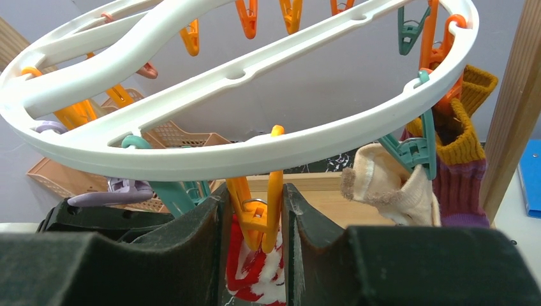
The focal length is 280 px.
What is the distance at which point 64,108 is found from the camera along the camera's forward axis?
6.63 inches

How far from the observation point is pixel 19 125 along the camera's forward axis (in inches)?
5.40

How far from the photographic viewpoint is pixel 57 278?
0.030 metres

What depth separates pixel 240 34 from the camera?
2.046ft

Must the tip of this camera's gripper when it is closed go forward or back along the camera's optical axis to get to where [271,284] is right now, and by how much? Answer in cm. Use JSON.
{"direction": "forward", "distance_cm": 2.2}

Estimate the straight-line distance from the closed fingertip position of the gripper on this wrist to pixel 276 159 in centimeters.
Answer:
4.2

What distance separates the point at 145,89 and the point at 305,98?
542 mm

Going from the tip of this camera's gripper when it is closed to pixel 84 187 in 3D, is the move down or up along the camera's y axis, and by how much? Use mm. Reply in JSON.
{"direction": "down", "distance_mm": 68}

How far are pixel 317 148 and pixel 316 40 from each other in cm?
9.6

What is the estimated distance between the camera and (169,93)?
14.0cm

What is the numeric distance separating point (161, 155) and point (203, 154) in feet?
0.057

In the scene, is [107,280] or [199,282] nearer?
[107,280]

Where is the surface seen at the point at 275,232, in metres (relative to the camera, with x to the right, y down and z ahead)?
(0.002, 0.039, 0.140)

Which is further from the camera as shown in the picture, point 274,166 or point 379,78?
point 379,78

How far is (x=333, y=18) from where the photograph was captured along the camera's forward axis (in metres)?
0.185

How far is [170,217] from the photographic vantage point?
0.643 feet

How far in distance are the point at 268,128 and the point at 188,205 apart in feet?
2.234

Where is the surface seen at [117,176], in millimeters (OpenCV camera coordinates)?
(-67, 9, 119)

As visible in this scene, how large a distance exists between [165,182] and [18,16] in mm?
798

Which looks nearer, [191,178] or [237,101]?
[191,178]

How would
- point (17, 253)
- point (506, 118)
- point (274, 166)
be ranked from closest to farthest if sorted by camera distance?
point (17, 253), point (274, 166), point (506, 118)

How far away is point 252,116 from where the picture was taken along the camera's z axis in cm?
80.5

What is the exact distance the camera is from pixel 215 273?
0.290ft

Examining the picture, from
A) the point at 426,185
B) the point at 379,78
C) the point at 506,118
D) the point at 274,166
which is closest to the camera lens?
the point at 274,166

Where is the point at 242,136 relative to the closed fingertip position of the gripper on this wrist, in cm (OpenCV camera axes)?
(-8.4, -7.9, 73.8)

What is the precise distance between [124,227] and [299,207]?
0.138 metres

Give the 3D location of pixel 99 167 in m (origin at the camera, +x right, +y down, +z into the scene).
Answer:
(-0.074, 0.005, 0.118)
